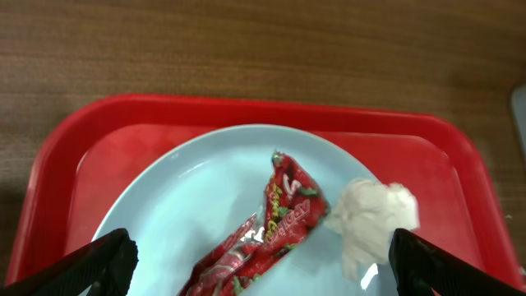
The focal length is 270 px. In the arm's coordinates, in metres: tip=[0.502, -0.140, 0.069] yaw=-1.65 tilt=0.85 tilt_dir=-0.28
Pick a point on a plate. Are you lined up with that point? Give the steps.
Plate: at (194, 196)
Where the gripper would land if lowered straight down: (240, 245)
Gap right in the picture ≈ -0.025 m
Gap up in the picture ≈ 0.027 m
Picture right, in the arm's axes = (cos(yaw), sin(yaw)) = (cos(-1.65), sin(-1.65)) = (-0.079, -0.997)
Picture up, in the arm's axes = (-sin(yaw), cos(yaw)) = (0.997, -0.079)
Move = gap right · picture right + gap up · picture up = -0.025 · (-0.079, -0.997) + 0.027 · (0.997, -0.079) = (0.029, 0.023) m
New position = tip + move = (0.502, -0.140) + (0.029, 0.023) = (0.531, -0.117) m
Length of the move = √(0.029² + 0.023²) = 0.037 m
Lined up (within 0.02 m)? 0.037 ≥ 0.02, so no
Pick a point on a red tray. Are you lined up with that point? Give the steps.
Red tray: at (121, 131)
Where the gripper would land if lowered straight down: (240, 245)
Gap right in the picture ≈ -0.073 m
Gap up in the picture ≈ 0.065 m
Picture right, in the arm's axes = (cos(yaw), sin(yaw)) = (cos(-1.65), sin(-1.65)) = (-0.079, -0.997)
Picture up, in the arm's axes = (-sin(yaw), cos(yaw)) = (0.997, -0.079)
Move = gap right · picture right + gap up · picture up = -0.073 · (-0.079, -0.997) + 0.065 · (0.997, -0.079) = (0.071, 0.068) m
New position = tip + move = (0.502, -0.140) + (0.071, 0.068) = (0.573, -0.072) m
Length of the move = √(0.071² + 0.068²) = 0.098 m
Lined up (within 0.02 m)? 0.098 ≥ 0.02, so no
